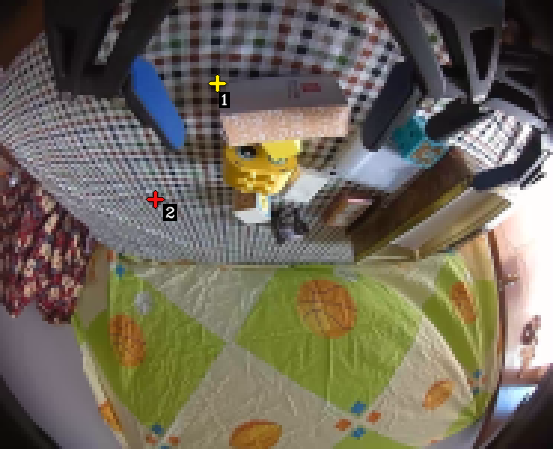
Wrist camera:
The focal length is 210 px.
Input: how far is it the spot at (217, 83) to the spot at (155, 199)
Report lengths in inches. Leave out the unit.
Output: 7.9
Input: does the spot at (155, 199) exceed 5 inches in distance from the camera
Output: Yes.
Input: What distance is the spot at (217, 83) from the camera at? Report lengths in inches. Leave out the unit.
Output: 5.1
